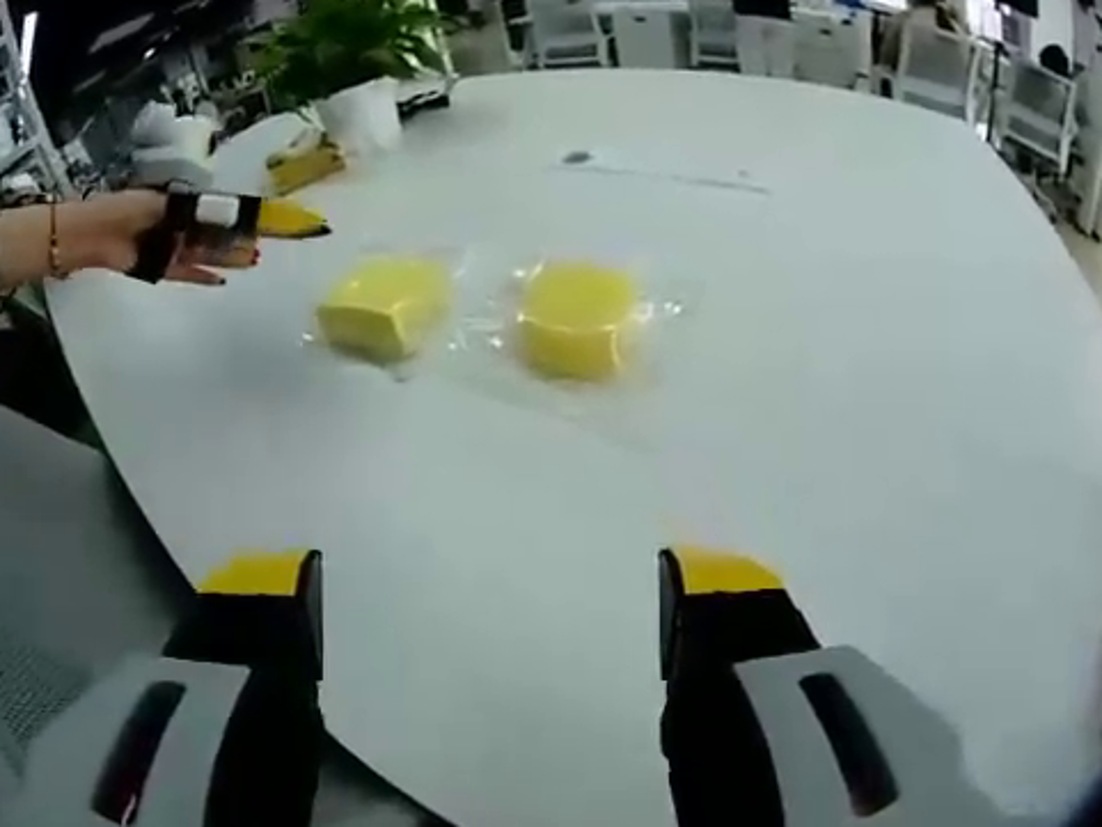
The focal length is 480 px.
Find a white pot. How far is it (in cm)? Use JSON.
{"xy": [360, 115], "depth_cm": 77.2}
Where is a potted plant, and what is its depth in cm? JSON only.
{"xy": [331, 62], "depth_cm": 66.8}
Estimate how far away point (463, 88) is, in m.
1.115
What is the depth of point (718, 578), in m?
0.083
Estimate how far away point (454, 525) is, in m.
0.245
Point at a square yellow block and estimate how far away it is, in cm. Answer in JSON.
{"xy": [381, 314], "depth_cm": 34.3}
